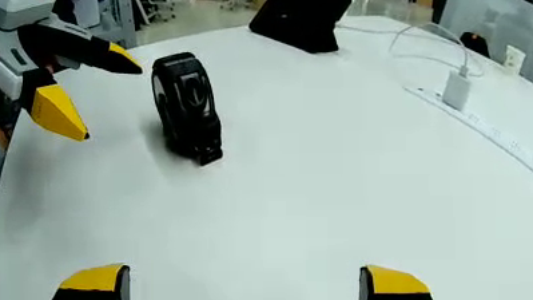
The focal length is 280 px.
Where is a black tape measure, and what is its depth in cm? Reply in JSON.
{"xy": [183, 97], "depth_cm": 25.0}
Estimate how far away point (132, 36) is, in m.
1.006
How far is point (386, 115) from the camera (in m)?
0.333
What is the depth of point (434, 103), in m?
0.364
